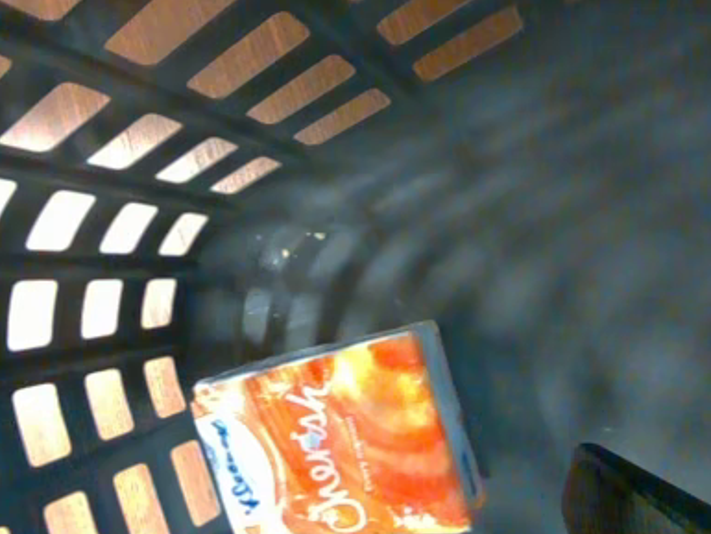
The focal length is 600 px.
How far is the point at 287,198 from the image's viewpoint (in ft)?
0.622

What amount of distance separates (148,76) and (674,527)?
0.111 meters

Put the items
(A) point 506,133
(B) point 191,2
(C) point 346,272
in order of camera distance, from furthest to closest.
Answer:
(C) point 346,272, (A) point 506,133, (B) point 191,2

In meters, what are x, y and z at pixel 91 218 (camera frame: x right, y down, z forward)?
(-0.070, -0.013, 0.151)

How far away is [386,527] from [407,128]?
0.108 m

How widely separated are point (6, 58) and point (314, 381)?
10.7 cm

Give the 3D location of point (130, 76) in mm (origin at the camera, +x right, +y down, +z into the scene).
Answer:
(-43, -37, 111)

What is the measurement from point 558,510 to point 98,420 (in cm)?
13.0

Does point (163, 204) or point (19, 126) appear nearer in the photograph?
point (19, 126)

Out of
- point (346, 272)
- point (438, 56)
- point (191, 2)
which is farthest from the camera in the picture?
point (346, 272)

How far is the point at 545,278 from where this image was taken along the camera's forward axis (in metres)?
0.169

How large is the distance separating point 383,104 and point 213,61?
0.058 meters

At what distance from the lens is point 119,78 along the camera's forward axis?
110mm

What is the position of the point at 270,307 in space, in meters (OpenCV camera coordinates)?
(-0.029, 0.014, 0.201)

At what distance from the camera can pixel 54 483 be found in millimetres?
146

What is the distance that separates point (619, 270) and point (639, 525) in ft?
0.303

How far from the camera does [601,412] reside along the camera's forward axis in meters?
0.165

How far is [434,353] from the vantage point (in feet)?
0.534

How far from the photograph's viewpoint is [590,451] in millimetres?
95

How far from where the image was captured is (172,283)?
191 millimetres

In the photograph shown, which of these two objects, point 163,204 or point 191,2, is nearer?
point 191,2

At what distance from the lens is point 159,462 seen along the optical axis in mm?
176

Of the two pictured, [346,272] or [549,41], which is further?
[346,272]
